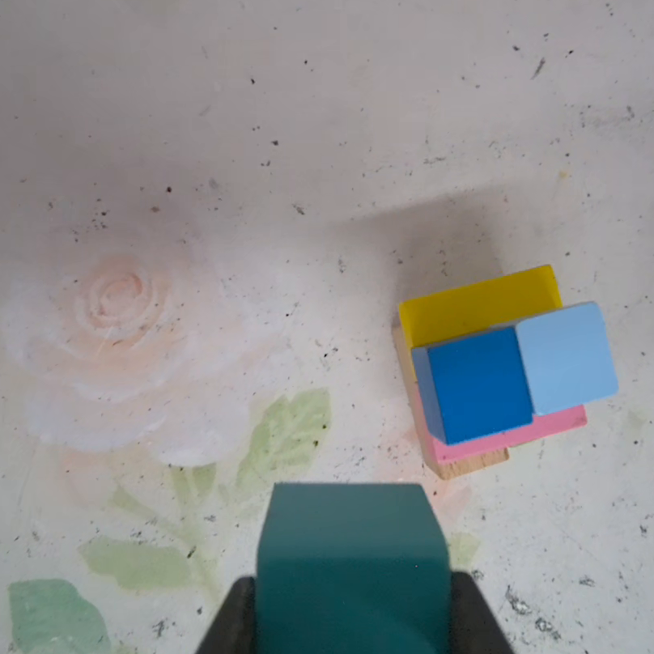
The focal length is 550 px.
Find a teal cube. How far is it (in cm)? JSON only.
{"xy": [354, 552], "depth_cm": 8.5}
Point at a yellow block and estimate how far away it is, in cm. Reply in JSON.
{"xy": [456, 312], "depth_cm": 20.6}
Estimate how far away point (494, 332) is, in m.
0.17
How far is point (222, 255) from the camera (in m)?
0.24
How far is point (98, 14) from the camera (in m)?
0.25
